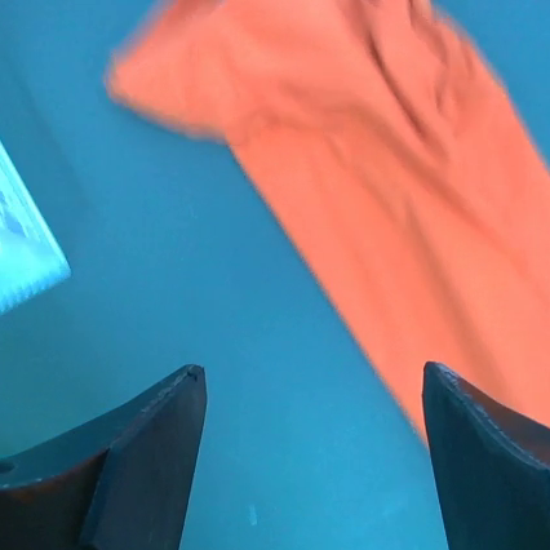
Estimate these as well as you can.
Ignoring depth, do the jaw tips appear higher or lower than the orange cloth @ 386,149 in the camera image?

lower

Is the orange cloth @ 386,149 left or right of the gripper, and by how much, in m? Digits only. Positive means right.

0.052

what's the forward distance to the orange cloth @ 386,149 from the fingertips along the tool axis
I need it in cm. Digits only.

24.0

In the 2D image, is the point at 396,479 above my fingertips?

no

